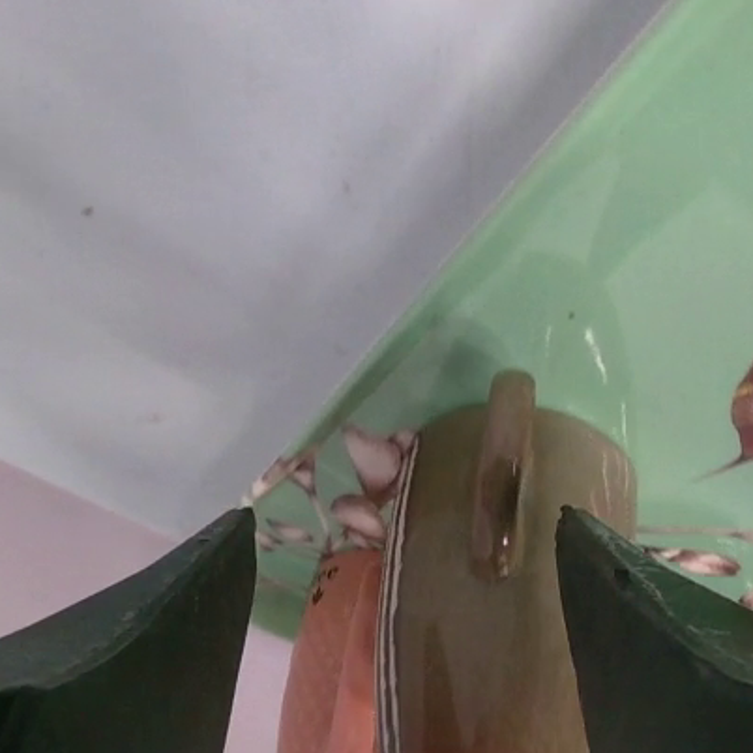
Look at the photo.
To reach the mug near (478, 712), the hand has to go right.
In the left-right direction, the handle near (504, 456) is displaced from the claw by 0.8 inches right.
Counting only the direction the gripper points, the handle near (504, 456) is ahead of the jaw tips by 0.6 inches.
The distance between the lens and the mug near (478, 712) is 5.8 inches.
